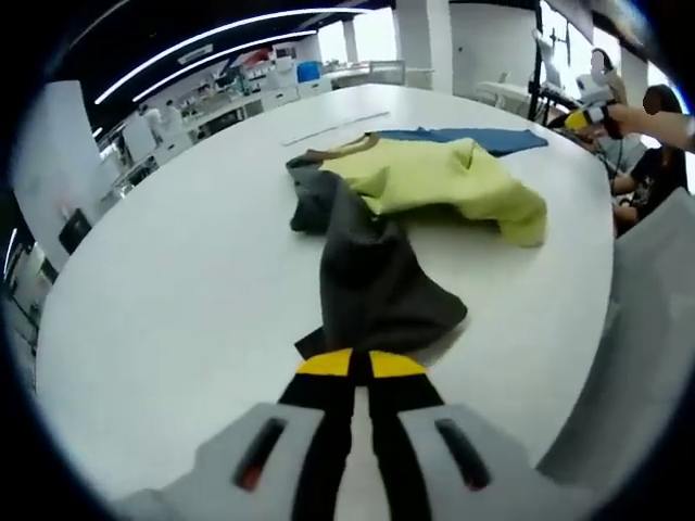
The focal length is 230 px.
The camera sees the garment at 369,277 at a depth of 0.15 m.
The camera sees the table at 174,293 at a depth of 0.20 m.
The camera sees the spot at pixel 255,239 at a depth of 0.24 m.
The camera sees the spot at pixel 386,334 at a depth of 0.13 m.
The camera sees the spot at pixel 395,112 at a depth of 0.52 m.
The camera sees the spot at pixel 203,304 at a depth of 0.19 m.
